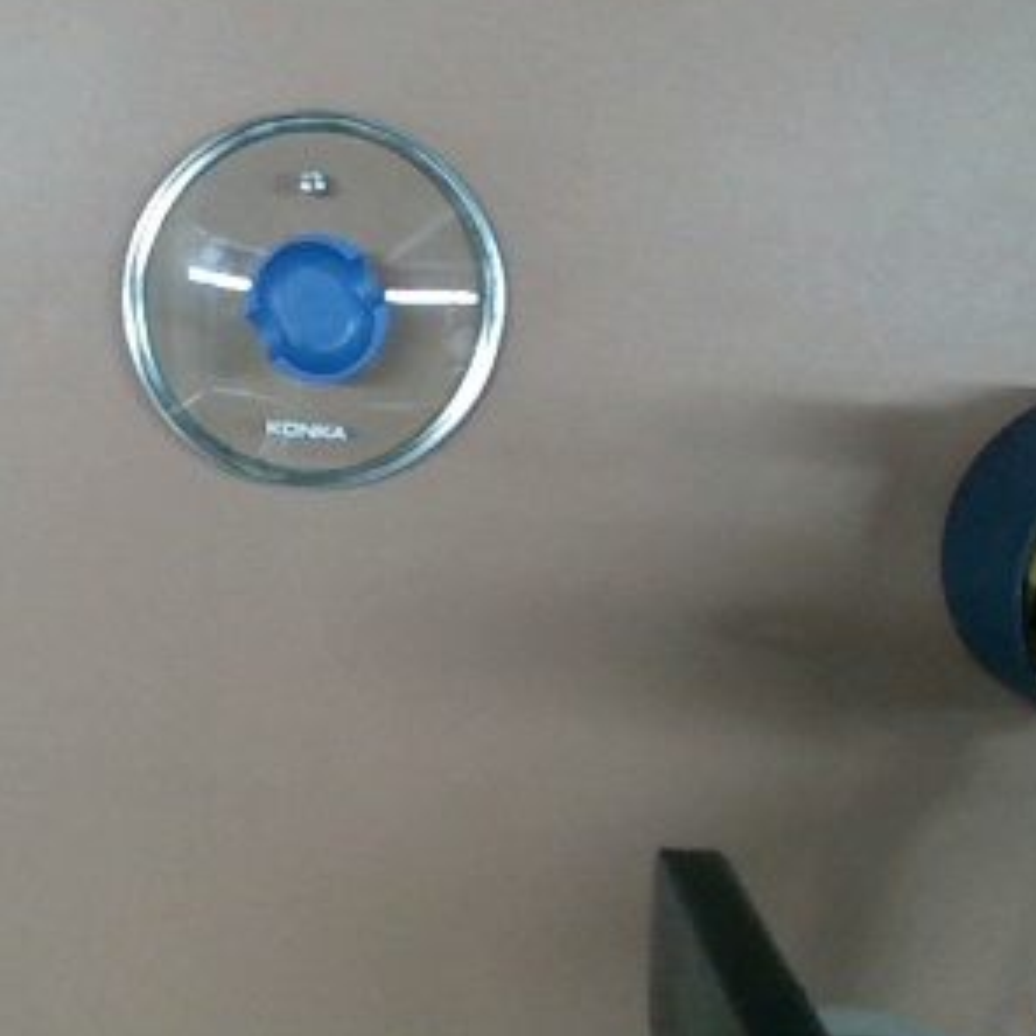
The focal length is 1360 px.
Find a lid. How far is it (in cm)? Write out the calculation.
Location: (316, 299)
Edges: (124, 299), (502, 299)
Size in pixels = 502 - 124 = 378 px
Physical size ≈ 17.3 cm
Depth = focal length · physical size / size in pixels = 1360 · 17.3 / 378 = 62.2 cm
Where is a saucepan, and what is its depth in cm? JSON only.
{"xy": [999, 551], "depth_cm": 59.8}
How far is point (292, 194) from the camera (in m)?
0.617
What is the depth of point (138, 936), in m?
0.656
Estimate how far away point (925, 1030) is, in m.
0.683
